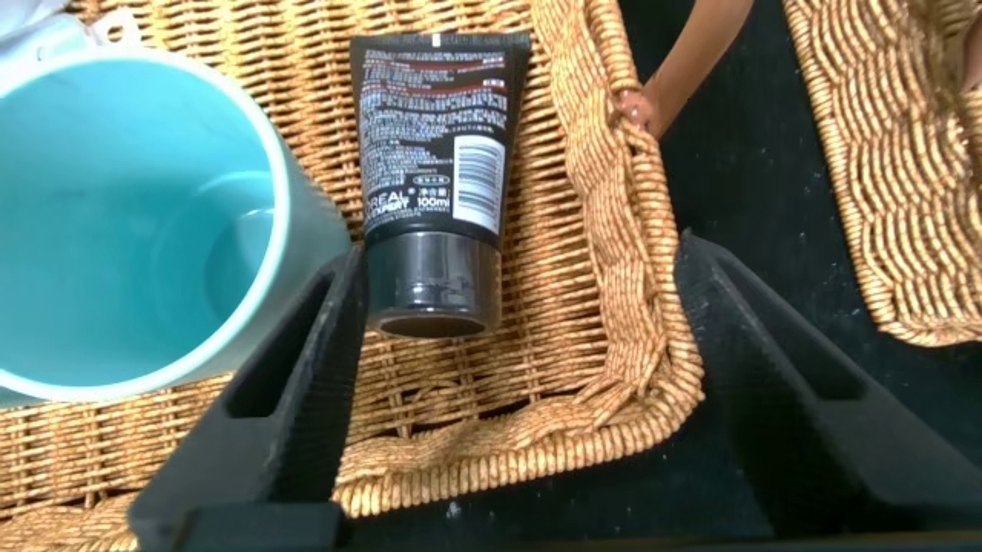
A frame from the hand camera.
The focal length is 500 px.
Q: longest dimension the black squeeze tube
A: 4.6 inches.
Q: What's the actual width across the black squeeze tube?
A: 2.1 inches.
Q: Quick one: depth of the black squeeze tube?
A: 7.2 inches.
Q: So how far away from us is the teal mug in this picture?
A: 7.0 inches.
